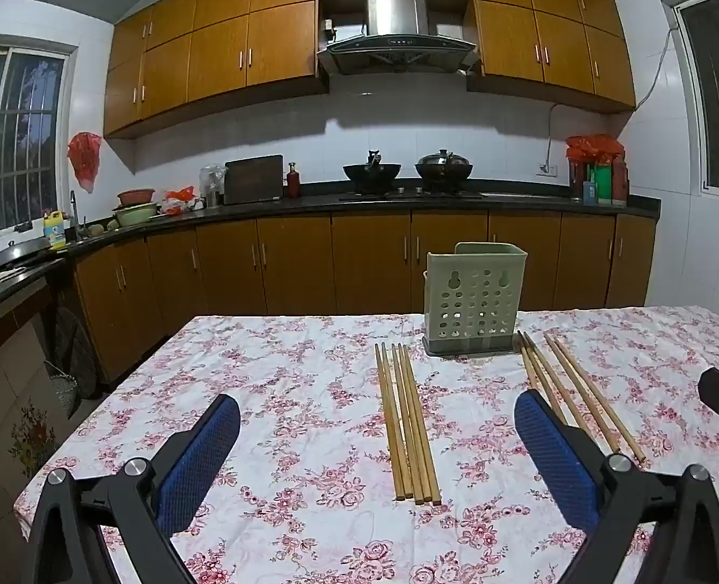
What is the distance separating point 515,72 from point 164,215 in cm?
239.5

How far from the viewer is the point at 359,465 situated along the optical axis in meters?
0.271

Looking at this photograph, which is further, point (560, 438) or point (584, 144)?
point (584, 144)

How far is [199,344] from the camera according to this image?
50.6cm

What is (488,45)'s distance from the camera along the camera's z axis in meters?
1.387

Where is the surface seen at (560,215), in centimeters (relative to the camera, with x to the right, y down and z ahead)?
(104.5, -40.8, 147.4)

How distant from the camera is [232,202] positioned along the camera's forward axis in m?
2.079

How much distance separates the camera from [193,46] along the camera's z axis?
4.829 feet

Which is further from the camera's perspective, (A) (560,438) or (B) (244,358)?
(B) (244,358)

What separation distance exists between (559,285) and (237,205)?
1.955m

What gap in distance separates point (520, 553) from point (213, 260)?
1825 millimetres

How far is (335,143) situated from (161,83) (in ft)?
4.258

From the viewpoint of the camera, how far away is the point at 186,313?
1.820 m

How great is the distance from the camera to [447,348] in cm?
45.0

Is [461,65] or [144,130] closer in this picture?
[461,65]

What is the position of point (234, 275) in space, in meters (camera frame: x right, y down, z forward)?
(-0.679, -0.092, 1.715)

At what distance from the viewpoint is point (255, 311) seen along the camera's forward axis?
177.5 centimetres

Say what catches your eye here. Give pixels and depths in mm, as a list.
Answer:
- pale green perforated utensil holder [473, 299]: 422 mm
